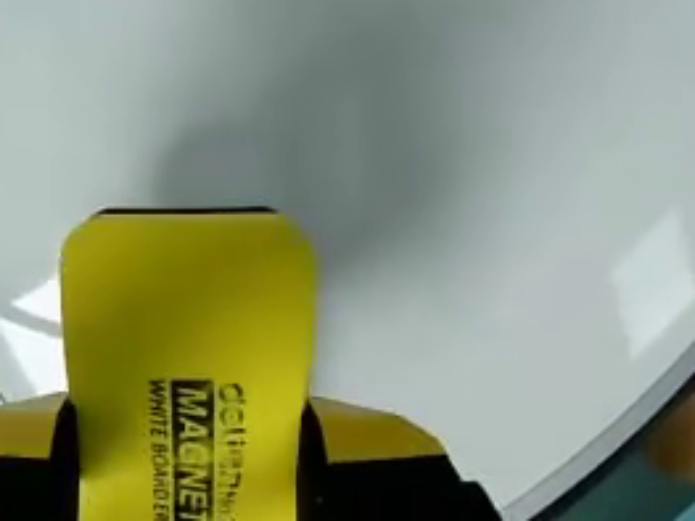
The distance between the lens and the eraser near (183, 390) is 3.7 in.
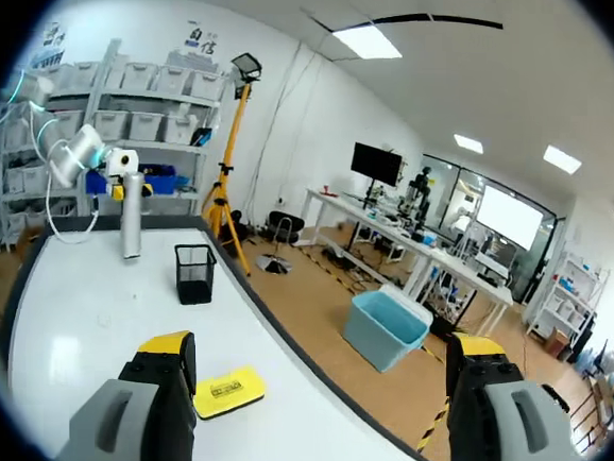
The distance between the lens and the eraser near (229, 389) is 9.3 in.
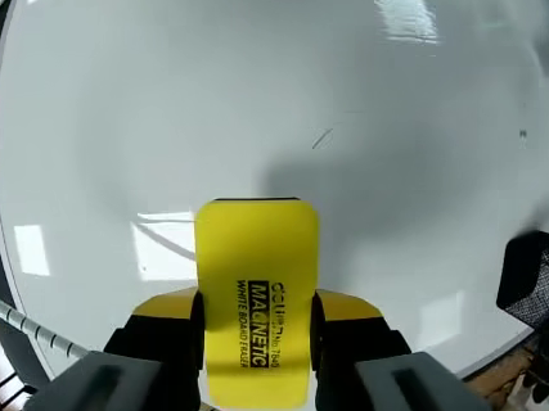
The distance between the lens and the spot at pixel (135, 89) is 6.7 in.
